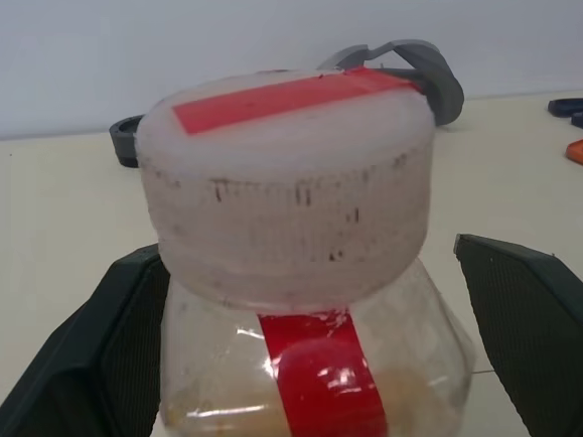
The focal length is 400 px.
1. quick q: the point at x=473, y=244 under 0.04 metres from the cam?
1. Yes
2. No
2.
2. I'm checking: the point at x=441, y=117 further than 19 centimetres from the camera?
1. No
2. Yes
2.
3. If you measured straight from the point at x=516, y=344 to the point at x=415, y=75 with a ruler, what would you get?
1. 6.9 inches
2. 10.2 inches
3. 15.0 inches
3.
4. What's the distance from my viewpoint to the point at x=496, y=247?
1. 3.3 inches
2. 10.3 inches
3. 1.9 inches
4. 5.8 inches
1.
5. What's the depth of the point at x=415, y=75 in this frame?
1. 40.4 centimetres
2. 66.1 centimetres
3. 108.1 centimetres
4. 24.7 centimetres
1.
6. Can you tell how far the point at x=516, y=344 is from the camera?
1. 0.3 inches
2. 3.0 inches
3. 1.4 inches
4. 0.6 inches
2.
